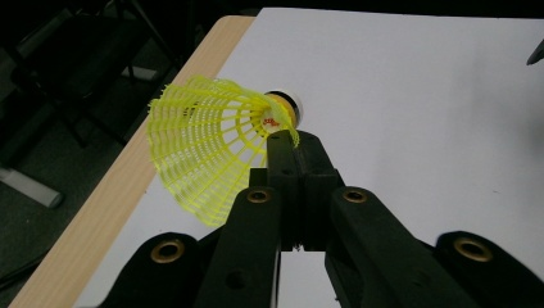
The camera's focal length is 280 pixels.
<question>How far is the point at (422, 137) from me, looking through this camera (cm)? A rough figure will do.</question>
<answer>The camera is separated from the point at (422, 137) by 32cm.</answer>
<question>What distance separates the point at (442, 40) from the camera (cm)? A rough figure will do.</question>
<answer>The camera is separated from the point at (442, 40) by 40cm.</answer>
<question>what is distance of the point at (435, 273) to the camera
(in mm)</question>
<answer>The distance between the lens and the point at (435, 273) is 51mm.</answer>
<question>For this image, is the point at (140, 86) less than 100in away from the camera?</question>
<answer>yep</answer>
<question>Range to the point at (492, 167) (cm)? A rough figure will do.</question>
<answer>The point at (492, 167) lies at roughly 29cm from the camera.</answer>
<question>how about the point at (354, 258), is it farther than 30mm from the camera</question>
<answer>yep</answer>
